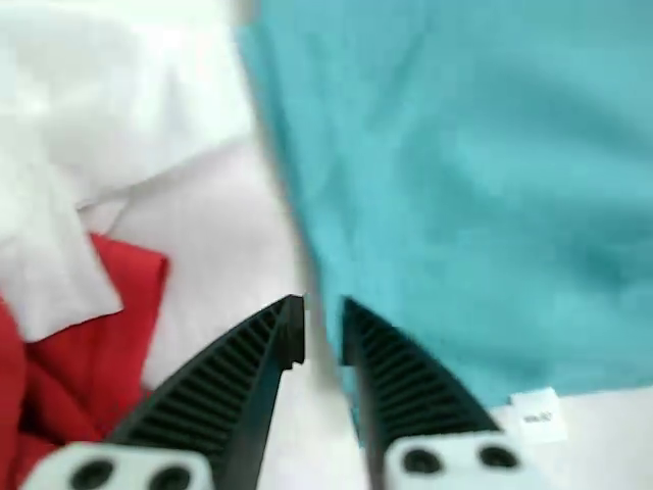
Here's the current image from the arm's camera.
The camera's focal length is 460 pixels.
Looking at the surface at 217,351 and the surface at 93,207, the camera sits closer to the surface at 217,351.
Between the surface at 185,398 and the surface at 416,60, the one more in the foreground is the surface at 185,398.
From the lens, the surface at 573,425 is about 16.2 cm away.
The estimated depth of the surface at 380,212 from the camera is 15.3 cm.
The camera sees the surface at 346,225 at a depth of 15.2 cm.
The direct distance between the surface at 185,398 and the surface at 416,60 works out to 11.7 cm.
